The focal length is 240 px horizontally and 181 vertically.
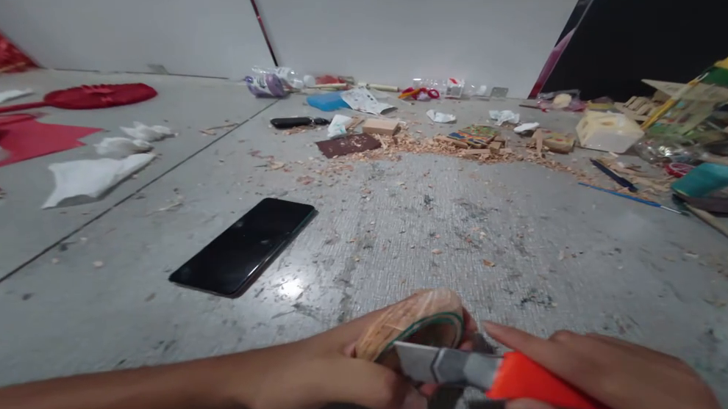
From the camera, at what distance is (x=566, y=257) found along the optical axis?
249 millimetres

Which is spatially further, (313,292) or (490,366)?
(313,292)

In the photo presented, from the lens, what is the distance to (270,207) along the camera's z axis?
34.8cm

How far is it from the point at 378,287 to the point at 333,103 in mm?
684

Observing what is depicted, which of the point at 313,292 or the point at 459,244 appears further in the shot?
the point at 459,244

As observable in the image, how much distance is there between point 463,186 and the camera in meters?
0.383

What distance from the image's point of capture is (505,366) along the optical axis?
102mm

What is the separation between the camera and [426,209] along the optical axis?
342mm

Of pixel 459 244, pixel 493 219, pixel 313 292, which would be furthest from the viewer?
pixel 493 219

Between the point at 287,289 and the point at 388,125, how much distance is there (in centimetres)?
49.4

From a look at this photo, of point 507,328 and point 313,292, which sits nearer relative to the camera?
point 507,328

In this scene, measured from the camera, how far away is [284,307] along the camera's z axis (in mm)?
239

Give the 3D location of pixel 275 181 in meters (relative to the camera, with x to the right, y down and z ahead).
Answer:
(-0.136, -0.048, 0.422)

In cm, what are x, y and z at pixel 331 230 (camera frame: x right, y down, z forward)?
(-4.0, 4.6, 32.2)

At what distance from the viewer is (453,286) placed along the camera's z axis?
234 millimetres

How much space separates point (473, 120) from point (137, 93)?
2.977ft

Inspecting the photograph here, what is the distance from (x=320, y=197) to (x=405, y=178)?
0.145 meters

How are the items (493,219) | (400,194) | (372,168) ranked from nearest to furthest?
(493,219), (400,194), (372,168)

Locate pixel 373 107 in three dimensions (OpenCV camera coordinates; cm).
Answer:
(3.3, -34.8, 69.0)

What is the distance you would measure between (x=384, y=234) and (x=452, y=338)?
179mm

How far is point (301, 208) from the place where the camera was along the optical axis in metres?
0.344

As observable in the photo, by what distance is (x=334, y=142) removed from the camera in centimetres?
52.6

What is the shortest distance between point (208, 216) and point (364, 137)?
34.9 centimetres
